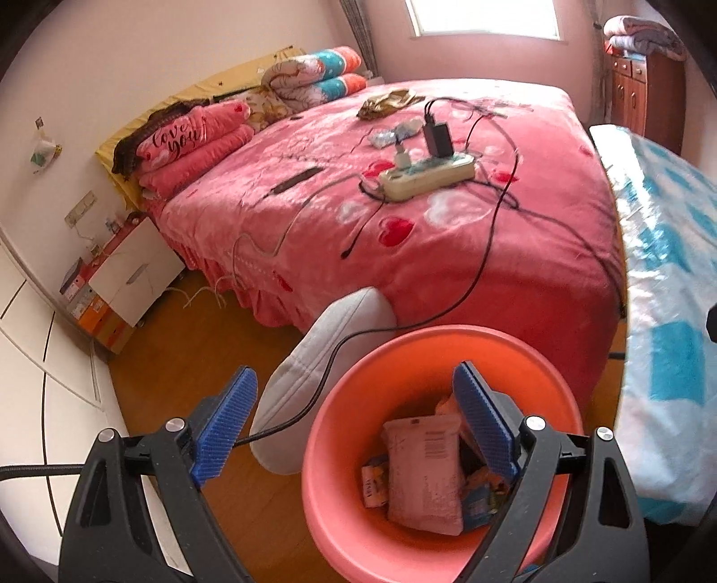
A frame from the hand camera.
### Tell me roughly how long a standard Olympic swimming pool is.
A standard Olympic swimming pool is 50 metres long.

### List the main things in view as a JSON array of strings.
["bed", "pink bedspread", "power strip", "cables", "folded bedding", "bedside cabinet", "pink bin", "pale cushion-like object", "blue-and-white checked cover", "wooden cabinet", "window", "wooden floor"]

### Give me the direct distance from the grey cushion at (314,359) to the power strip at (426,180). Roughly is fine.
32 cm

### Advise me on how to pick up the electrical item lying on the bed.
Unplug it first, then grip its body

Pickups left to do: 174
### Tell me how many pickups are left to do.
174 pickups

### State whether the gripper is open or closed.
The gripper is open.

